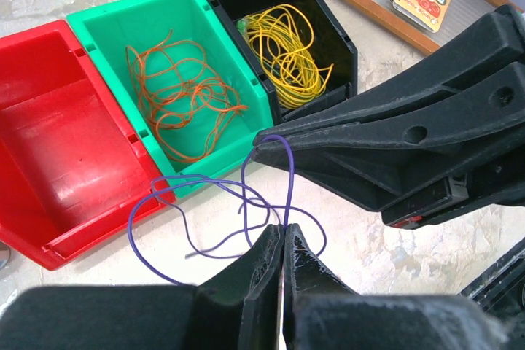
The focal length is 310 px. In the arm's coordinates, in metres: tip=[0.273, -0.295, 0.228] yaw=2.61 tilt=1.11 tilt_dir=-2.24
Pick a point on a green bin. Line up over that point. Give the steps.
Green bin: pixel (134, 23)
Going straight down, the gripper lands at: (241, 248)
Error right in the image ≈ -0.121 m
Error up in the image ≈ 0.210 m
Image right, in the arm's axes = (cos(yaw), sin(yaw)) = (cos(2.61), sin(2.61)) = (-0.862, 0.507)
Image up, in the arm's axes = (-sin(yaw), cos(yaw)) = (-0.507, -0.862)
Move = error right × image right + error up × image up = -0.121 × (-0.862, 0.507) + 0.210 × (-0.507, -0.862) = (-0.002, -0.242) m
New position = tip + move = (0.273, -0.295) + (-0.002, -0.242) = (0.271, -0.537) m
Distance to move = √((-0.002)² + (-0.242)²) = 0.242 m
Lined up before the move (within 0.02 m)? 0.242 ≥ 0.02, so no
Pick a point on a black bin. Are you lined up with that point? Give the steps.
Black bin: pixel (332, 50)
Going straight down, the gripper lands at: (241, 248)
Error right in the image ≈ 0.088 m
Error up in the image ≈ 0.226 m
Image right, in the arm's axes = (cos(yaw), sin(yaw)) = (cos(2.61), sin(2.61)) = (-0.862, 0.507)
Image up, in the arm's axes = (-sin(yaw), cos(yaw)) = (-0.507, -0.862)
Move = error right × image right + error up × image up = 0.088 × (-0.862, 0.507) + 0.226 × (-0.507, -0.862) = (-0.190, -0.150) m
New position = tip + move = (0.273, -0.295) + (-0.190, -0.150) = (0.083, -0.445) m
Distance to move = √((-0.190)² + (-0.150)²) = 0.242 m
Lined up (within 0.02 m)? 0.242 ≥ 0.02, so no
